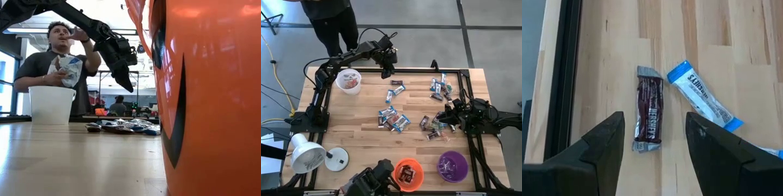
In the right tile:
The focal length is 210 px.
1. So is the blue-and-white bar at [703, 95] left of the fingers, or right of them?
right
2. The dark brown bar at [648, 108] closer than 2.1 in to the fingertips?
no
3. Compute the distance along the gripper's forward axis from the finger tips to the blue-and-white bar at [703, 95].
10.8 cm
